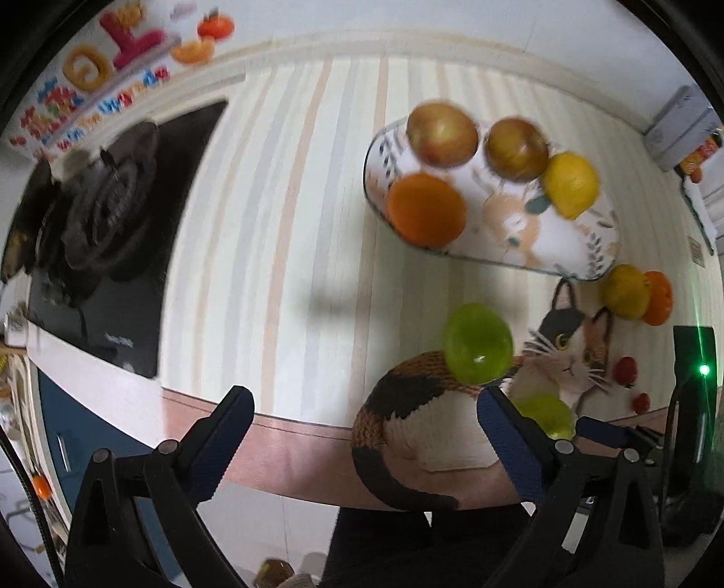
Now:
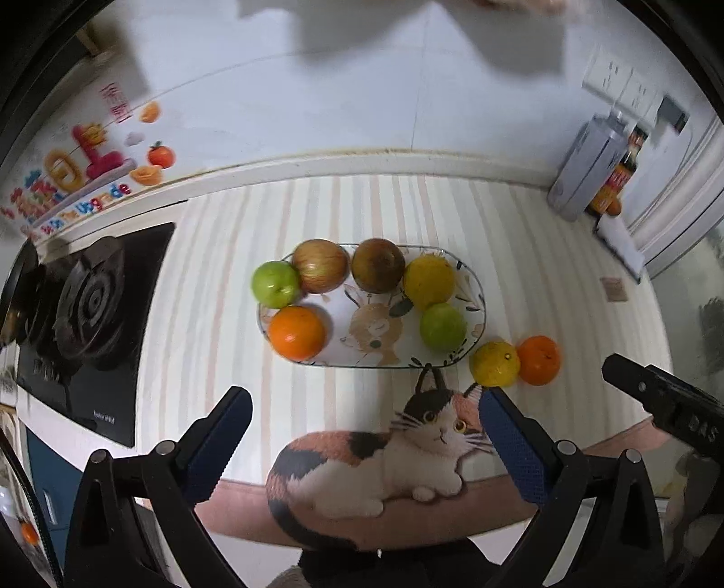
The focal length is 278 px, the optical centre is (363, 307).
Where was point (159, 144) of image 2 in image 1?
[214, 12]
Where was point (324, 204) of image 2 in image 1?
[430, 83]
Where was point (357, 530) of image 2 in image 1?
[463, 485]
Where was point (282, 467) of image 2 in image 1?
[380, 402]
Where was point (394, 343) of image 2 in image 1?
[533, 244]
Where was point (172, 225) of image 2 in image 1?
[224, 103]
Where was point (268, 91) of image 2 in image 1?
out of view
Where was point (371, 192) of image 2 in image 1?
[481, 83]
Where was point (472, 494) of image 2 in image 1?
[583, 441]
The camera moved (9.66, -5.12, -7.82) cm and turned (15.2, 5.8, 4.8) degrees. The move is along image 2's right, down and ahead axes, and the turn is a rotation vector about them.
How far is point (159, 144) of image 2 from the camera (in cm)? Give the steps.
In image 1: (214, 12)
Lens distortion: too large to triangulate
Estimated depth ~ 31.7 cm
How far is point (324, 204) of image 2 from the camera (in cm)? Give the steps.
In image 1: (430, 83)
Lens distortion: too large to triangulate
Estimated depth ~ 41.8 cm
